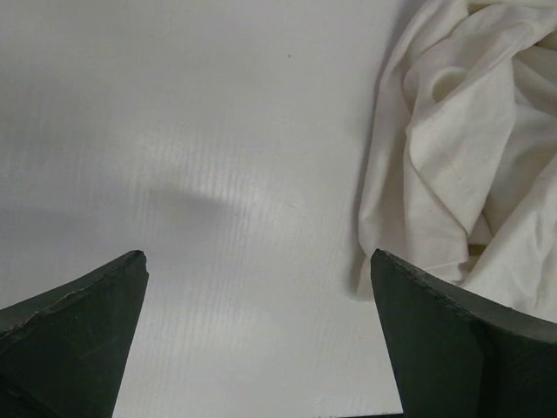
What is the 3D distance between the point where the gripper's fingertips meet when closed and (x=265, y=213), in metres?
0.084

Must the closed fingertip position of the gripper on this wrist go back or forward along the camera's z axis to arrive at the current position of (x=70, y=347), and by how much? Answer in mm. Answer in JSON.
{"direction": "back", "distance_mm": 62}

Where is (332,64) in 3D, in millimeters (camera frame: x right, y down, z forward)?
(34, -90, 239)

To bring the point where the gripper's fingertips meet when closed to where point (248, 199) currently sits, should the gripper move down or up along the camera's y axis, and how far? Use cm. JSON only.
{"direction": "up", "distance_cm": 2.5}

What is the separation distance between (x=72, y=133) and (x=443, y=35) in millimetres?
244

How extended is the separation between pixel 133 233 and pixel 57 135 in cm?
6.1

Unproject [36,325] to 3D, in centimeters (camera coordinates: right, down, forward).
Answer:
(-4.9, 2.4, 7.5)

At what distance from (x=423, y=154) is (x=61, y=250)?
209 mm

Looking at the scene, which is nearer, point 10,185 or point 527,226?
point 10,185

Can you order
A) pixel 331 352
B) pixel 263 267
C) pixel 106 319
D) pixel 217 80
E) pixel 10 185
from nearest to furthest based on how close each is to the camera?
pixel 106 319, pixel 10 185, pixel 217 80, pixel 263 267, pixel 331 352

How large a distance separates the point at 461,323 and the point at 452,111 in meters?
0.178

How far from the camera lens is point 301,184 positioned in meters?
0.240

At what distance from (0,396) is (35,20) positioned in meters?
0.171

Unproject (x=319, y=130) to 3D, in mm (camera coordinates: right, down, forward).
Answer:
(26, -50, 241)

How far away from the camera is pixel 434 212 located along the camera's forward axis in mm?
236

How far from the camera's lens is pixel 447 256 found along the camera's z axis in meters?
0.231

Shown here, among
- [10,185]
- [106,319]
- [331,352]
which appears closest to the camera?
[106,319]

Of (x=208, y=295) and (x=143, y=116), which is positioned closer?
(x=143, y=116)

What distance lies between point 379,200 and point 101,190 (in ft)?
0.567

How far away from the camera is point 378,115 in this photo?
10.11 inches

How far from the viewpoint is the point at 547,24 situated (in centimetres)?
23.5

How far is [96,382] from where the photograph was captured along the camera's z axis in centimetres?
10.1

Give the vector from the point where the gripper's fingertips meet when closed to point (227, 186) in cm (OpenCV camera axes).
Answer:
(-2.3, -3.3, 7.0)

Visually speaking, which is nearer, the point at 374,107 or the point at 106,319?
the point at 106,319

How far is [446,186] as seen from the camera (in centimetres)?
23.3

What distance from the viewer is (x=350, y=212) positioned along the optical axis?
259 mm

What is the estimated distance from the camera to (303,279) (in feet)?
0.819
